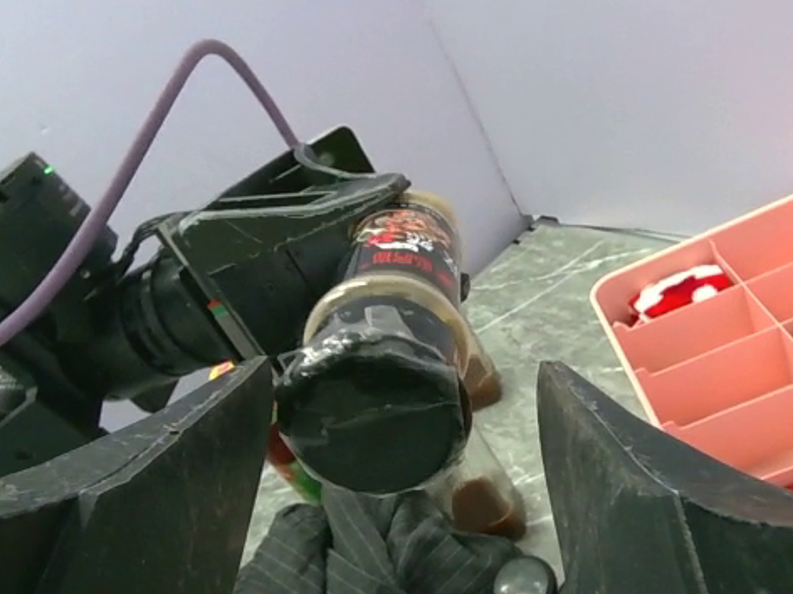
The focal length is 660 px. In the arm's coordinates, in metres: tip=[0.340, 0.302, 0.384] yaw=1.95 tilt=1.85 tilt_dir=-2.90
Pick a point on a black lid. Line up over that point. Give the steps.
Black lid: at (375, 408)
Spot straight below the gripper: (400, 376)
Offset right in the picture ≈ -0.002 m
Offset up in the picture ≈ -0.015 m
Picture right, in the arm's axes = (cos(yaw), sin(yaw)) = (cos(1.95), sin(1.95)) = (-0.370, 0.929)
Picture up, in the arm's axes = (-sin(yaw), cos(yaw)) = (-0.929, -0.370)
Move = offset right * picture right + offset up * picture up = -0.002 * (-0.370, 0.929) + (-0.015) * (-0.929, -0.370) = (0.015, 0.004) m
New position = tip + move = (0.340, 0.302) + (0.015, 0.004) = (0.355, 0.306) m
Length of the move = sqrt(0.015^2 + 0.004^2) = 0.016 m
Lined up already (within 0.02 m)? 0.016 < 0.02, so yes
